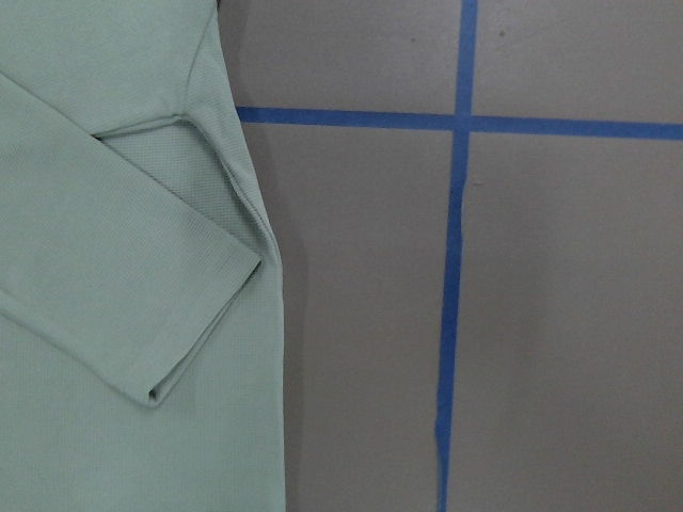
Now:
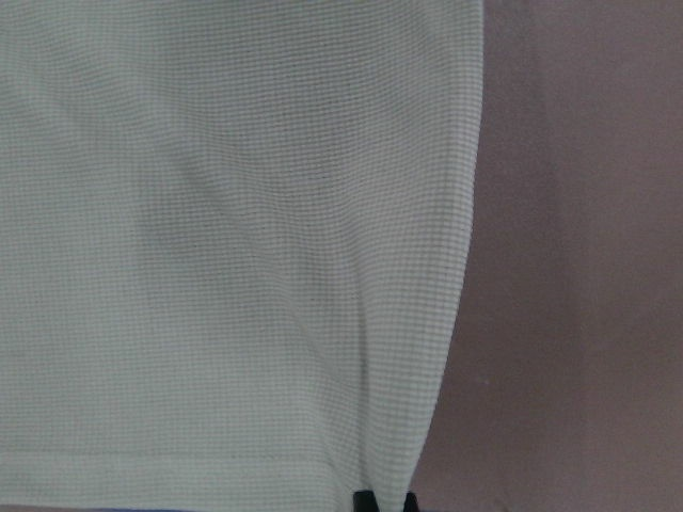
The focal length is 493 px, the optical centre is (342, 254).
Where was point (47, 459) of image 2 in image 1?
out of view
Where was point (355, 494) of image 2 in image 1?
out of view
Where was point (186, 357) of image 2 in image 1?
out of view
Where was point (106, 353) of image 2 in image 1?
out of view
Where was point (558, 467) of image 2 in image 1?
out of view
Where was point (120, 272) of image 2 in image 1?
out of view
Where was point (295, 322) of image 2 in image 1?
out of view
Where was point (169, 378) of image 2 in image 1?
out of view
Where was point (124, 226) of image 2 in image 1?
out of view
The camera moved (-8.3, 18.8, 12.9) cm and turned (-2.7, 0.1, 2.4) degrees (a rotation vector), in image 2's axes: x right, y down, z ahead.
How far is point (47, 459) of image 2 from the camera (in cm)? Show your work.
In image 1: out of view, so can't triangulate
Depth ≈ 19.3 cm
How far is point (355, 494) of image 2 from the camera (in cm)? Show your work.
In image 1: out of view, so can't triangulate
Depth ≈ 15.4 cm
